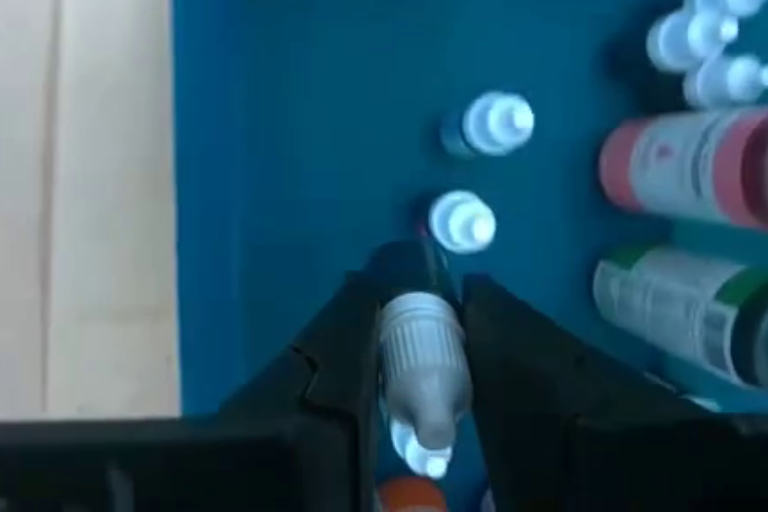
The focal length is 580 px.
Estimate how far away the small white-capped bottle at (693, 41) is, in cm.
18.3
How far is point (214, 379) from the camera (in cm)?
20.0
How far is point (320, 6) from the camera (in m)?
0.197
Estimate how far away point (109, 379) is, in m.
0.195
